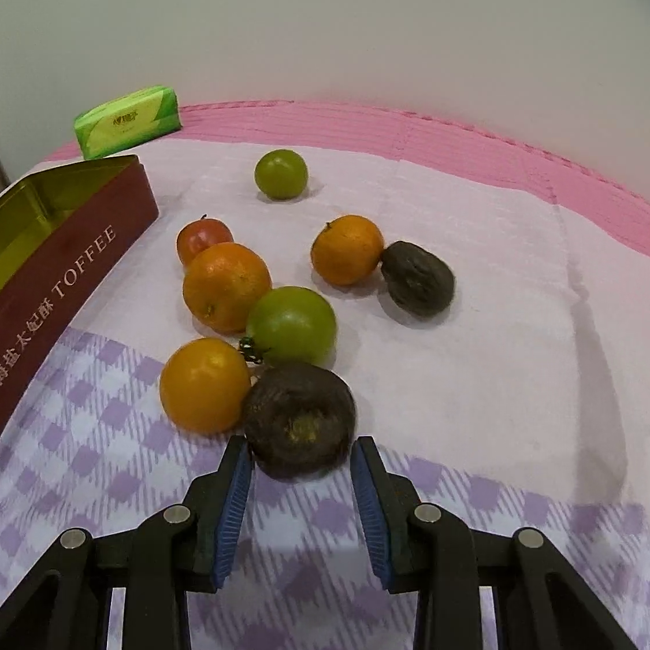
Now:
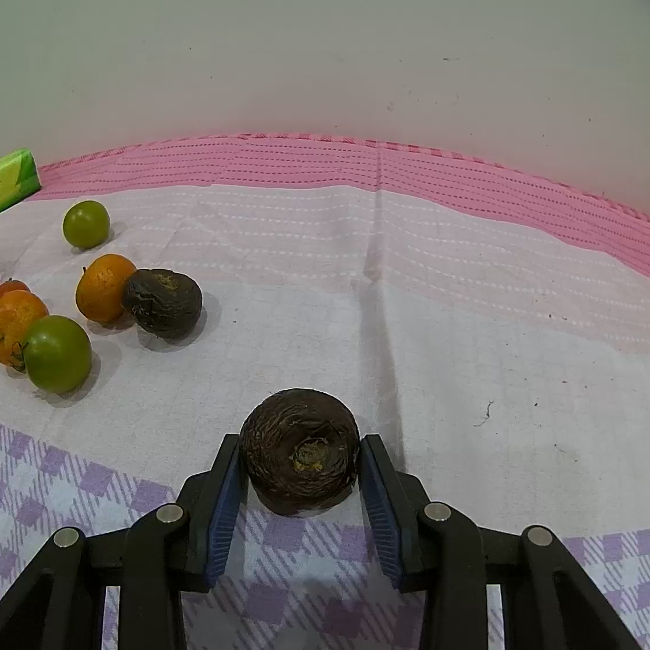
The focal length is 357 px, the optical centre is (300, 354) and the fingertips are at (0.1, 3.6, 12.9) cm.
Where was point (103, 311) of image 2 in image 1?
[352, 274]
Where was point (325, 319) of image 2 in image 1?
[550, 324]
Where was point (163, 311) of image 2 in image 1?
[434, 290]
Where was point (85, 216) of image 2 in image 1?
[284, 164]
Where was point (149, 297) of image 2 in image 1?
[427, 273]
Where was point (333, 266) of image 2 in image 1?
[543, 273]
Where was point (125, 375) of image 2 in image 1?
[378, 346]
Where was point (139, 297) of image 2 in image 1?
[416, 271]
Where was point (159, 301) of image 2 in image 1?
[432, 280]
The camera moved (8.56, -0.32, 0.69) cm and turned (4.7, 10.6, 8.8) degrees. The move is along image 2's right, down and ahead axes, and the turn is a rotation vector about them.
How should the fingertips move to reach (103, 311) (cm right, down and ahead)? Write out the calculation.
Match in image 1: (352, 274)
Lens distortion: too large to triangulate
Estimated depth: about 15.5 cm
Right of the camera: about -9.7 cm
Down from the camera: about -2.1 cm
From the fingertips = (right, down, depth) - fingertips = (-9.7, -2.1, 15.5) - (0.1, 3.6, 12.9) = (-9.8, -5.7, 2.6) cm
Between the fingers? no
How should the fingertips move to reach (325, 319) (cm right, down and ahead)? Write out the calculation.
Match in image 1: (550, 324)
Lens distortion: too large to triangulate
Estimated depth: about 16.9 cm
Right of the camera = (x - centre x) * depth / focal length = (325 - 300) * 16.9 / 357 = 1.2 cm
Down from the camera = (y - centre y) * depth / focal length = (319 - 354) * 16.9 / 357 = -1.7 cm
From the fingertips = (right, down, depth) - fingertips = (1.2, -1.7, 16.9) - (0.1, 3.6, 12.9) = (1.1, -5.3, 4.0) cm
Between the fingers? no
